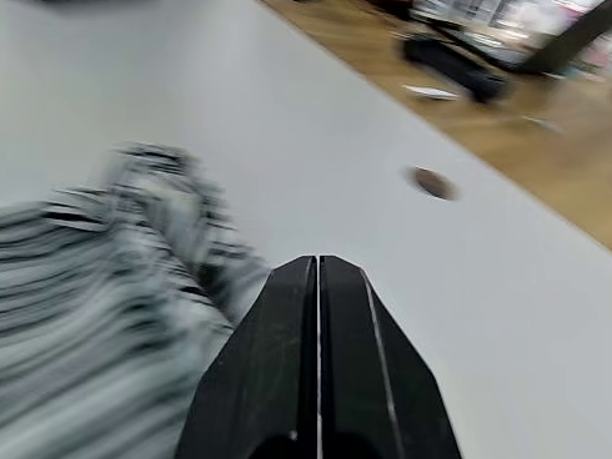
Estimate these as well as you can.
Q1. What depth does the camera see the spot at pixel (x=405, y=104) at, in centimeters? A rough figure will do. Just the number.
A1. 55

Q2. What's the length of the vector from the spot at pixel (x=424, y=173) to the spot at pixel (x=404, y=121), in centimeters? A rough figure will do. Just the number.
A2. 12

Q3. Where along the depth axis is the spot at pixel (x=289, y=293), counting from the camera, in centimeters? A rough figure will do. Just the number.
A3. 8

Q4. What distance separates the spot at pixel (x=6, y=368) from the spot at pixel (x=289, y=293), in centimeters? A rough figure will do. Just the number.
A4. 14

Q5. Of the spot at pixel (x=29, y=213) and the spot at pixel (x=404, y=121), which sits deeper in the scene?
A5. spot at pixel (x=404, y=121)

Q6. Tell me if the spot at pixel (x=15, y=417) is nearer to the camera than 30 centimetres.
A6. yes

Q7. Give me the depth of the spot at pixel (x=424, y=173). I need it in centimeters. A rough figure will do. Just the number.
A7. 39

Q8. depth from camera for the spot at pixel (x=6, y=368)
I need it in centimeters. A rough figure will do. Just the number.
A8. 15

